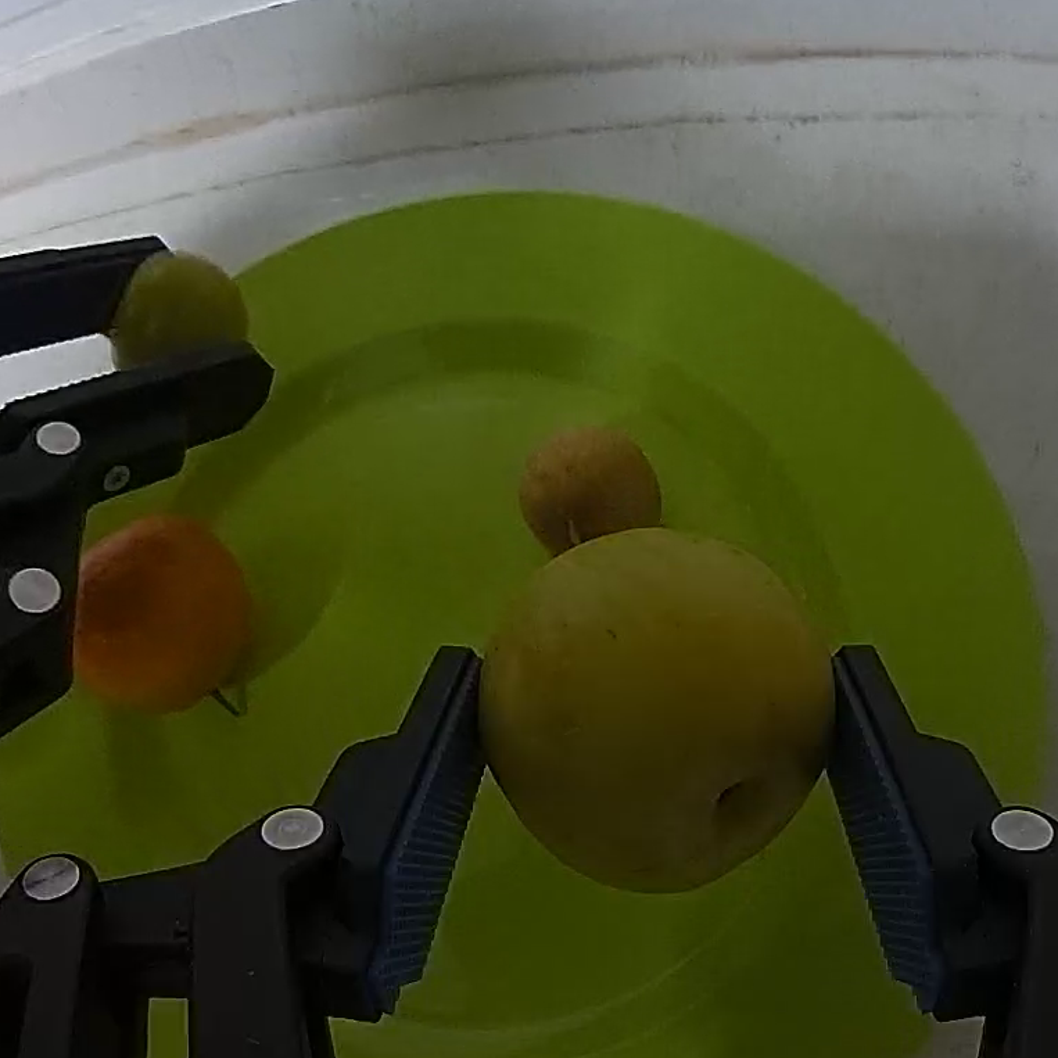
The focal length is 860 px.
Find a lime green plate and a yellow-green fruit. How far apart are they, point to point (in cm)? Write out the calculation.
Lime green plate: pixel (591, 1055), depth ≈ 11.9 cm
Yellow-green fruit: pixel (653, 685), depth ≈ 9.0 cm
Offset across the image ≈ 8.1 cm
Depth offset = 11.9 - 9.0 = 2.9 cm
Straight-line distance = √(offset across the image² + depth offset²) = √(8.1² + 2.9²) = 8.6 cm
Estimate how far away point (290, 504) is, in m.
0.176
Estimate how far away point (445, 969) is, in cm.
13.0
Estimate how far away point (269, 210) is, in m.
0.228
